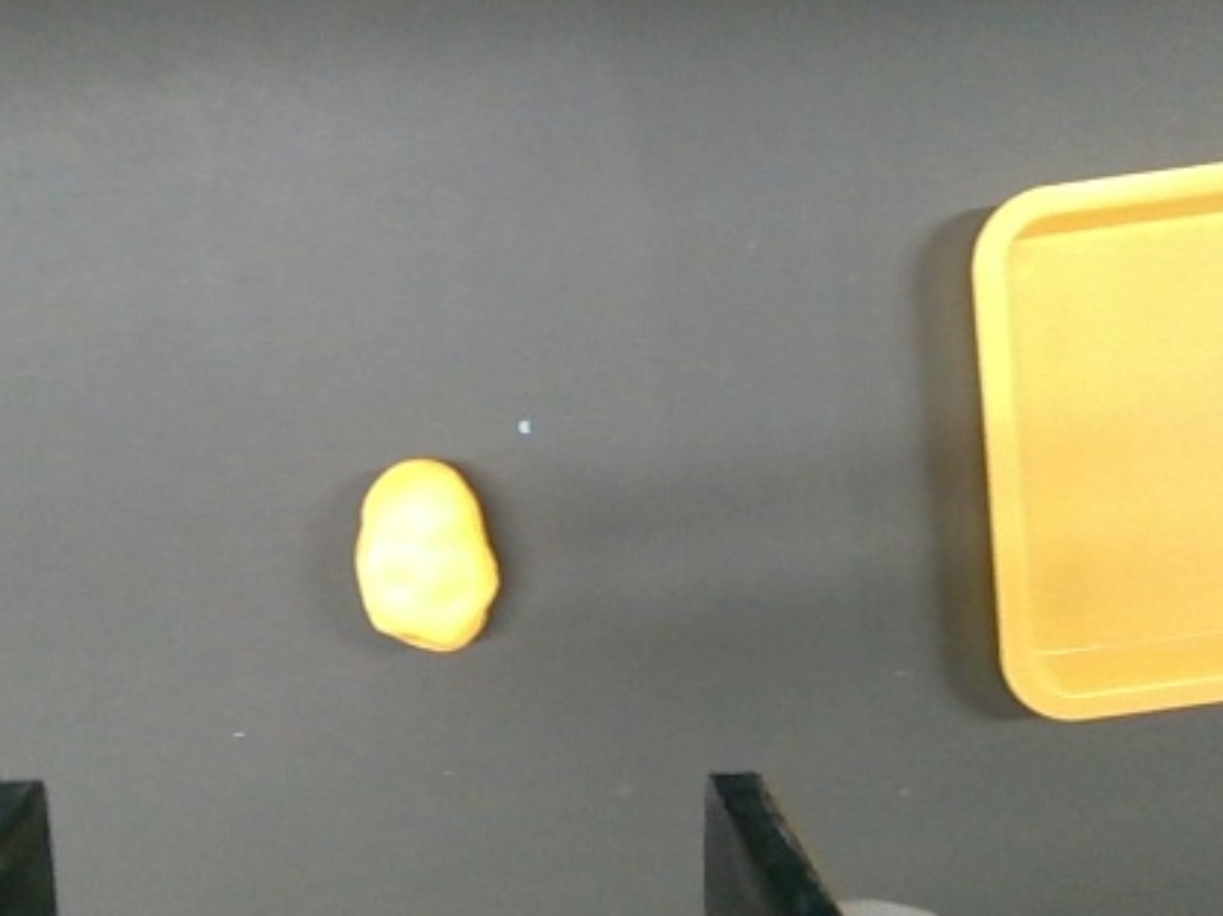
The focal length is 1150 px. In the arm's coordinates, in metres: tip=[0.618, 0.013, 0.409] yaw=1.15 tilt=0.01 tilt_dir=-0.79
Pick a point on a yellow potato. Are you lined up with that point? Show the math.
Yellow potato: pixel (422, 558)
Where the gripper would land: (436, 473)
Error right in the picture ≈ -0.006 m
Error up in the picture ≈ -0.038 m
Picture right, in the arm's axes = (cos(yaw), sin(yaw)) = (cos(1.15), sin(1.15)) = (0.408, 0.913)
Picture up, in the arm's axes = (-sin(yaw), cos(yaw)) = (-0.913, 0.408)
Move = error right · picture right + error up · picture up = -0.006 · (0.408, 0.913) + (-0.038) · (-0.913, 0.408) = (0.032, -0.021) m
Goal = tip + move = (0.618, 0.013) + (0.032, -0.021) = (0.650, -0.008) m
Distance to move = √(0.032² + (-0.021)²) = 0.038 m
Lined up (within 0.02 m)? 0.038 ≥ 0.02, so no
